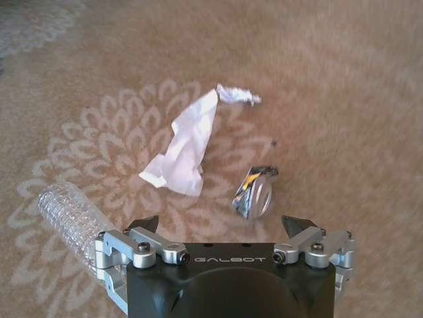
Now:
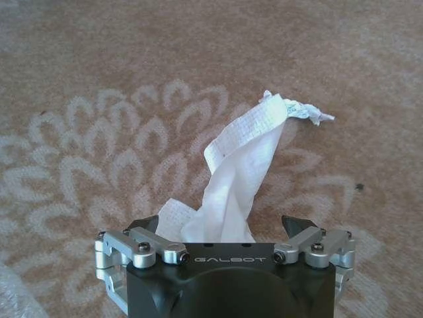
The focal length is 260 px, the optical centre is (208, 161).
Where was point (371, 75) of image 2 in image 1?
[304, 65]
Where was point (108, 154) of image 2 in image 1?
[125, 130]
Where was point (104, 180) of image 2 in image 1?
[123, 146]
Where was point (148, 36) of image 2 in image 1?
[151, 47]
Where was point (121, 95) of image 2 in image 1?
[133, 92]
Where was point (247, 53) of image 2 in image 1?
[217, 55]
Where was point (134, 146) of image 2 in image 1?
[140, 125]
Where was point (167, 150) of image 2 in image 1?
[159, 126]
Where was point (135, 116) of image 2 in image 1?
[141, 106]
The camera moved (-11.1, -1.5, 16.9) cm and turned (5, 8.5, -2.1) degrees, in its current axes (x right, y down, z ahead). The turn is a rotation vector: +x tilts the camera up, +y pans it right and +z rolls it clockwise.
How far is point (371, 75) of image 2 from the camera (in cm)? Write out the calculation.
In image 1: (304, 65)
Lens distortion: small
With the camera's turn undone = (304, 65) rotated by (-5, -8.5, 2.1) degrees = (263, 96)
Shift in x = 263 - 371 = -108 px
Pixels from centre = 263 - 208 = 55 px
Depth = (focal length * move right - pixels from centre * move ahead) / shift = (260 * (-11.1) - 55 * 16.9) / (-108) = (-2886 - 929.5) / (-108) = -3815.5 / (-108) = 35.3 cm
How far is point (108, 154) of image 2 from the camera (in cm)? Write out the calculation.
In image 1: (125, 130)
Lens distortion: small
With the camera's turn undone = (125, 130) rotated by (-5, -8.5, 2.1) degrees = (82, 148)
Shift in x = 82 - 108 = -26 px
Pixels from centre = 82 - 208 = -126 px
Depth = (focal length * move right - pixels from centre * move ahead) / shift = (260 * (-11.1) - (-126) * 16.9) / (-26) = (-2886 - (-2129.4)) / (-26) = -756.6 / (-26) = 29.1 cm
